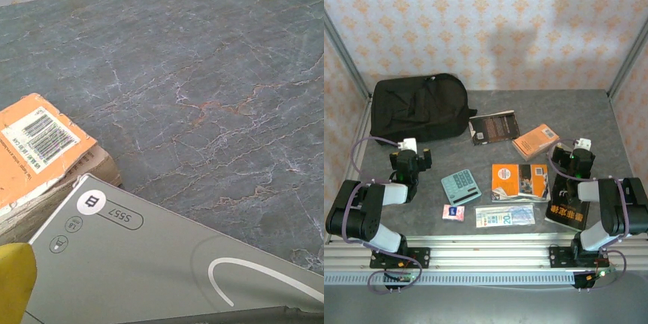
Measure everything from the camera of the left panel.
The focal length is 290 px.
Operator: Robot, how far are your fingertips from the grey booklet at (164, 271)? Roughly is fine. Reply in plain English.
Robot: The gap is 3 centimeters.
